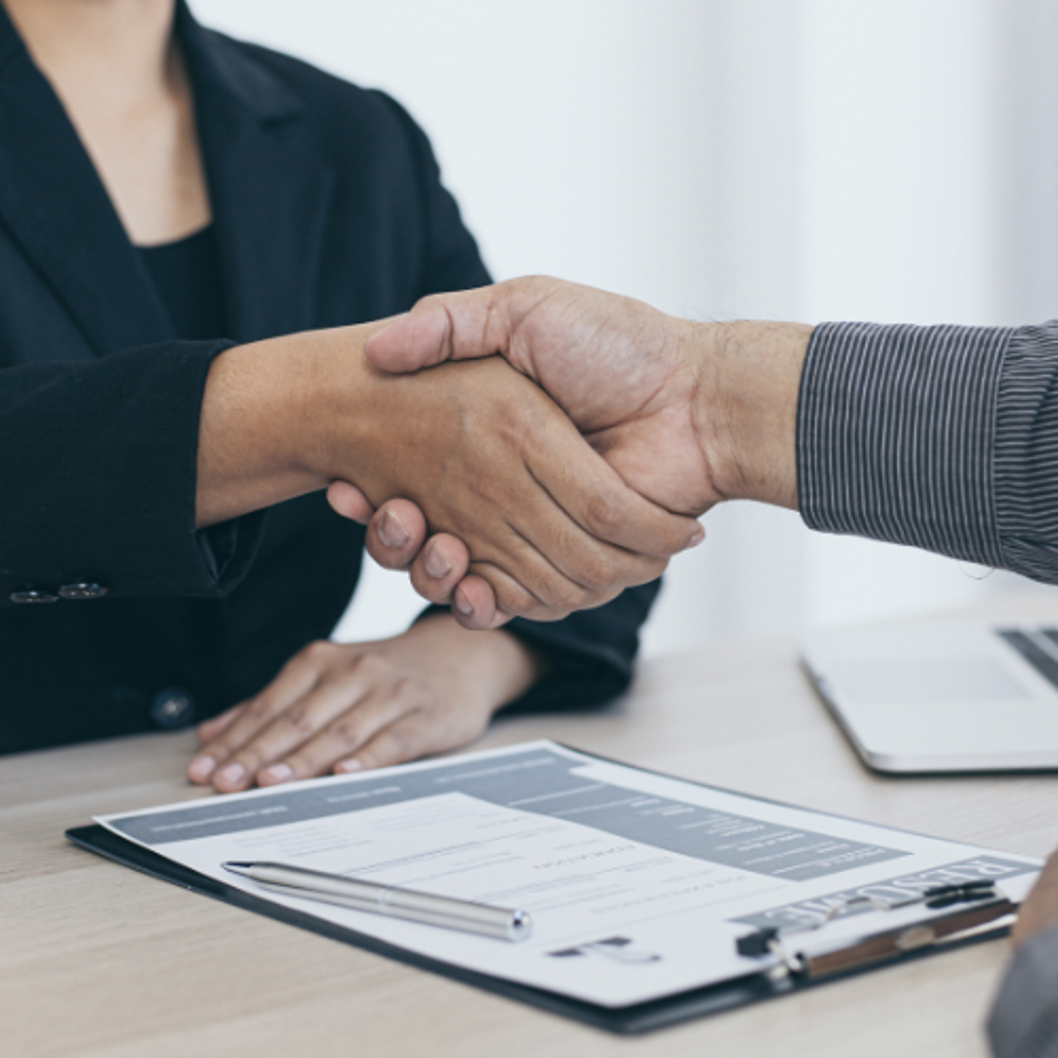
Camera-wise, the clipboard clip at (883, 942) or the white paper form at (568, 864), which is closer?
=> The clipboard clip
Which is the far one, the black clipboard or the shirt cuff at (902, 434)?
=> The shirt cuff
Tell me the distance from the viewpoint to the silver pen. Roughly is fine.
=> 69 cm
